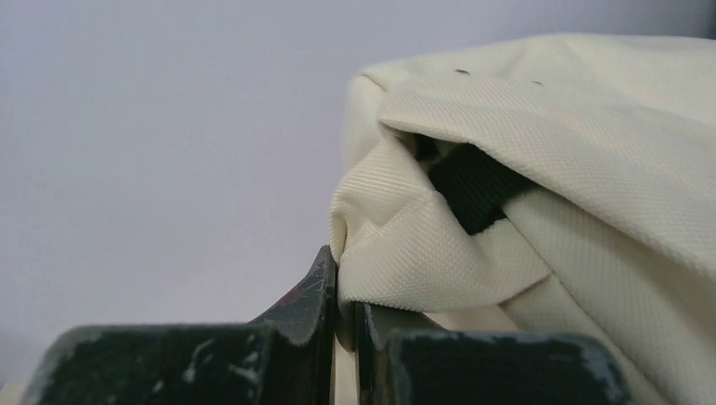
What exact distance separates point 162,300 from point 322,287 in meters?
0.47

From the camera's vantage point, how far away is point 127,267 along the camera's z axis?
0.44 m

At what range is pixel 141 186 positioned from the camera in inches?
13.64

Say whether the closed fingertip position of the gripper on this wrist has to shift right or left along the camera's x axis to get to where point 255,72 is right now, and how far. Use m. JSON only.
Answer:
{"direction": "left", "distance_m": 0.073}

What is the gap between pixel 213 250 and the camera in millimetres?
409

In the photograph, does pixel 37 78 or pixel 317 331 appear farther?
pixel 37 78

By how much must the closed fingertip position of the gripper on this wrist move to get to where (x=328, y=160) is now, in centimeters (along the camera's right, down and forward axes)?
(-2.2, -5.9, 17.1)

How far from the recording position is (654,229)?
0.07 meters

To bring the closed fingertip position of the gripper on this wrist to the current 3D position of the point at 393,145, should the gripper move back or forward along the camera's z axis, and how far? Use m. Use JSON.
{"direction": "back", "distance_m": 0.048}

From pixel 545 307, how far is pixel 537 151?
40mm

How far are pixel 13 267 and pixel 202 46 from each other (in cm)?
41.0

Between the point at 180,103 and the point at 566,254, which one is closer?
the point at 566,254

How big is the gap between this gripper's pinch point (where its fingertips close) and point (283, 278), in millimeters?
314

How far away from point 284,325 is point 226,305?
17.94 inches

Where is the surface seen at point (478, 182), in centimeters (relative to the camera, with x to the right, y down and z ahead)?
(3.2, -0.6, 9.7)

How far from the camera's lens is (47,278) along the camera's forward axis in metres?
0.46

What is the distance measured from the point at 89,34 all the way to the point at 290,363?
316mm

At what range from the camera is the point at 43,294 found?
1.589 feet

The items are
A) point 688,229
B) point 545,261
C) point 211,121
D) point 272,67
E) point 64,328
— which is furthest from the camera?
point 64,328

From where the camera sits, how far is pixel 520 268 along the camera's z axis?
0.09 m

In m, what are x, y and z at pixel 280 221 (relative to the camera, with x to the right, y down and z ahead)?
(-0.079, 0.017, 0.373)

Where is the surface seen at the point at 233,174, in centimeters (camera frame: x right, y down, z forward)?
(-11.4, -2.8, 33.3)

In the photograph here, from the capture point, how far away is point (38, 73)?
282 millimetres

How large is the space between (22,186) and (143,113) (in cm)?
17.1

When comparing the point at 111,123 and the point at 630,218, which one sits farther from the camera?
the point at 111,123

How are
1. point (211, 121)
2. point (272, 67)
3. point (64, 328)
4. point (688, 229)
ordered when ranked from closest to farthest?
point (688, 229), point (272, 67), point (211, 121), point (64, 328)

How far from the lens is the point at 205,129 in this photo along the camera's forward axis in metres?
0.30
